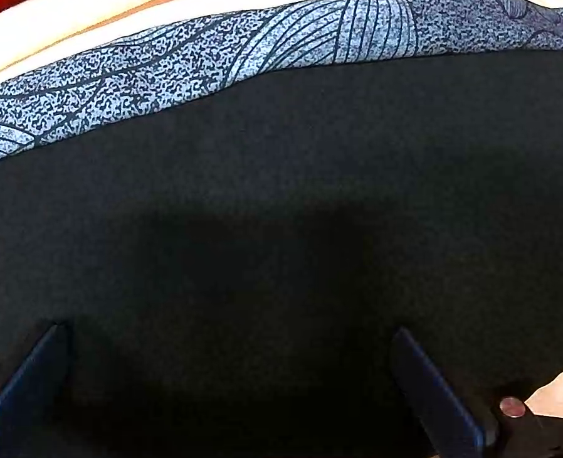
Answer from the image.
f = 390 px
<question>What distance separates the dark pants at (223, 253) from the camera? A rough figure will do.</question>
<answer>12 centimetres</answer>
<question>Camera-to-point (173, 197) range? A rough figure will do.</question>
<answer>12 centimetres</answer>
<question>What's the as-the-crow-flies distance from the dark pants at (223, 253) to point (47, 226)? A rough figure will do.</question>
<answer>6 centimetres</answer>
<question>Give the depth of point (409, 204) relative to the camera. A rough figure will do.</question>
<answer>13 centimetres</answer>
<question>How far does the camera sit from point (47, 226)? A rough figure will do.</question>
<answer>11 centimetres</answer>
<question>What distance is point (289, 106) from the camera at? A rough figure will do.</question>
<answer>13 centimetres</answer>
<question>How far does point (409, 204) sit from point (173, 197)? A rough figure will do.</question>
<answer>8 centimetres</answer>
